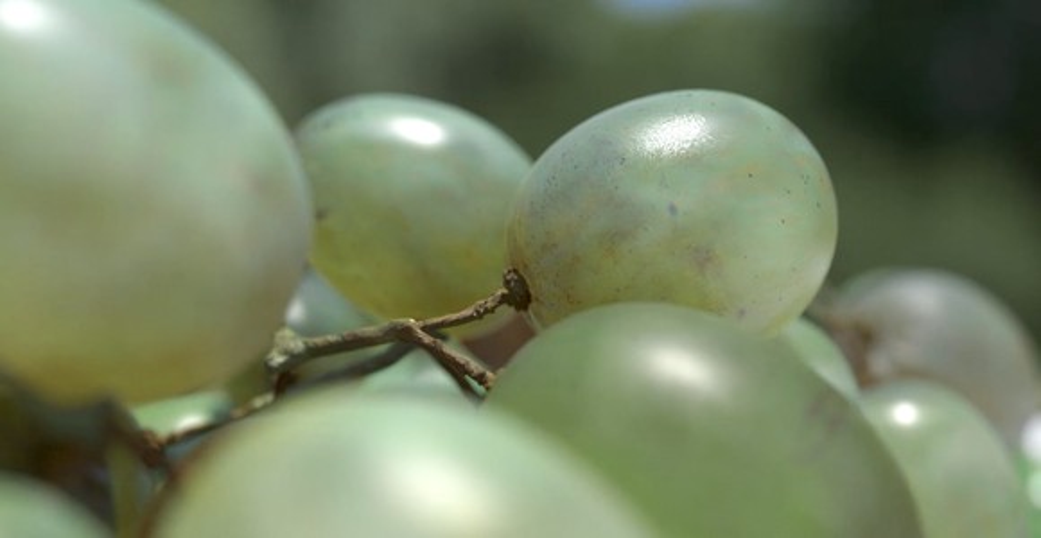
**Question:** What is the true length of the green grape at (677, 212), not its size in pixels in m?
**Answer:** 0.021 m

**Question:** Depth estimate for the grape stem at (408, 334), please. (in m)
**Answer:** 0.135 m

